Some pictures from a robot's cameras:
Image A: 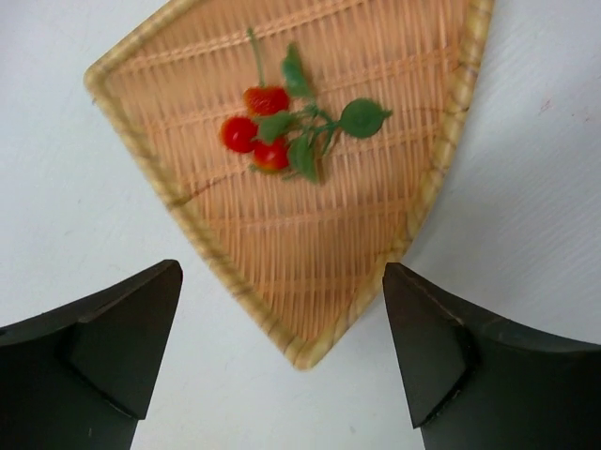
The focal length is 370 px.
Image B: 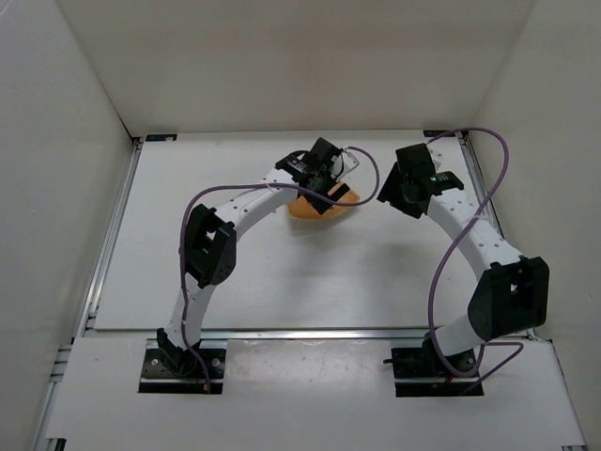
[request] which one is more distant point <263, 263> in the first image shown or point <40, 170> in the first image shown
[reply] point <40, 170> in the first image shown
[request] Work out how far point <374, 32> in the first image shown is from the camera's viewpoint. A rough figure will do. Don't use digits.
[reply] nineteen centimetres
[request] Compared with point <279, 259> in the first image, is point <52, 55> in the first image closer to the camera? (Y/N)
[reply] N
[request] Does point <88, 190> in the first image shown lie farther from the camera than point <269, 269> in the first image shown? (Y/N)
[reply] Y
